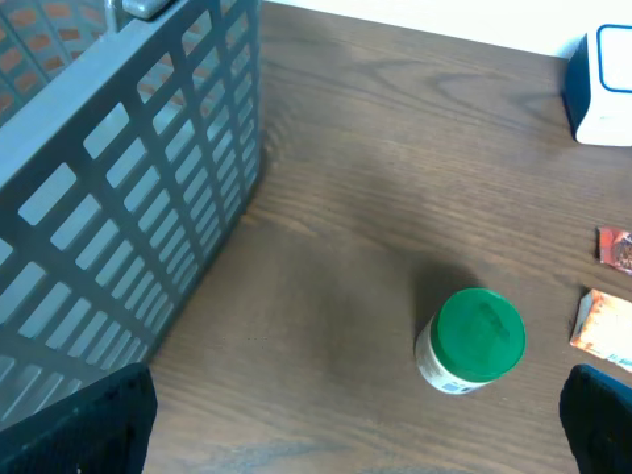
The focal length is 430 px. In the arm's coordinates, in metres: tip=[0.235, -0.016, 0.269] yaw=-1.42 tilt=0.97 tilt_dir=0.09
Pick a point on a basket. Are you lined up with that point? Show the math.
Basket: at (86, 215)
Where the gripper would land if lowered vertically: (320, 450)
Offset right in the picture ≈ -0.115 m
Offset up in the picture ≈ 0.084 m
Picture right, in the arm's axes = (cos(yaw), sin(yaw)) = (cos(-1.42), sin(-1.42)) = (0.150, -0.989)
Picture up, in the arm's axes = (-sin(yaw), cos(yaw)) = (0.989, 0.150)
Move = offset right × picture right + offset up × picture up = -0.115 × (0.150, -0.989) + 0.084 × (0.989, 0.150) = (0.066, 0.126) m
New position = tip + move = (0.235, -0.016) + (0.066, 0.126) = (0.301, 0.110) m
Distance to move = √(0.066² + 0.126²) = 0.142 m
Lined up (within 0.02 m)? 0.142 ≥ 0.02, so no
